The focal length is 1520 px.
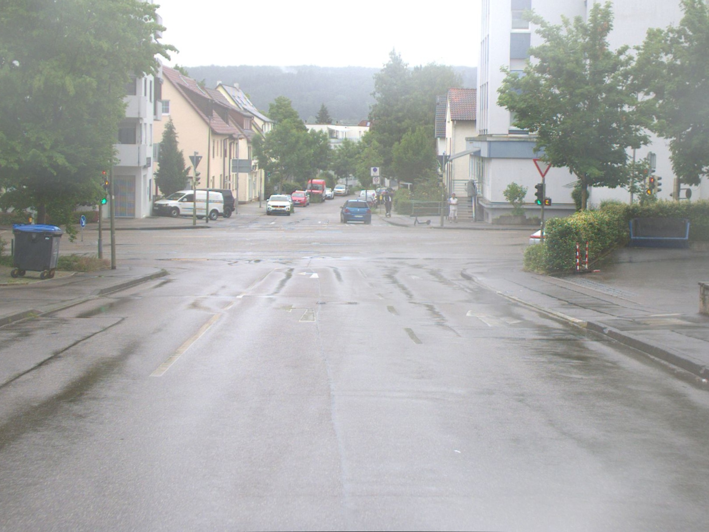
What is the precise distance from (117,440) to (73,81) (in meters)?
30.8

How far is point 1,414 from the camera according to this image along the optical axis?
1220 centimetres

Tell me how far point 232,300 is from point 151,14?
16823 mm

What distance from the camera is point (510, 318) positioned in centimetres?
2489

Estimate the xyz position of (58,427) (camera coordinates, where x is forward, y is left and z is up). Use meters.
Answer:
(11.36, 2.21, -1.20)

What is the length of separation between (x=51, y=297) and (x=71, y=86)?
12.7m

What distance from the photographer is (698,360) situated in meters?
17.2

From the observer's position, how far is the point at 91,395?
44.8 feet

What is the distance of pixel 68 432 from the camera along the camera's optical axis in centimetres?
1110

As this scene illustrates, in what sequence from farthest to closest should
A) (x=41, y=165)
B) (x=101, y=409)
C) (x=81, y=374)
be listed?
(x=41, y=165), (x=81, y=374), (x=101, y=409)

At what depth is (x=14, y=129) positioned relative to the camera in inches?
1597

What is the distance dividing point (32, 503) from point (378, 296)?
2261 centimetres

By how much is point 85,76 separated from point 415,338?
22742 millimetres

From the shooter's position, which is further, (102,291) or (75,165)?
(75,165)

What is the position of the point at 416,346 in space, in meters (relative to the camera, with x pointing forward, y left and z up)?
(18.99, -0.77, -1.00)

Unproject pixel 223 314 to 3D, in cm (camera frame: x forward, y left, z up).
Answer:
(2471, 213, -78)

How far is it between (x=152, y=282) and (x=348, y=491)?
94.8ft

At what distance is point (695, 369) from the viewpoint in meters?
16.9

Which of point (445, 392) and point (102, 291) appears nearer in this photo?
point (445, 392)

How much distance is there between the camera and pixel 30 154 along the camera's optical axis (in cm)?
4081

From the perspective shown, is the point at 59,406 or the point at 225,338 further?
the point at 225,338

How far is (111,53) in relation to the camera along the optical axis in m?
43.7

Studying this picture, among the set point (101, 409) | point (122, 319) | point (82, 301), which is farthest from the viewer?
point (82, 301)
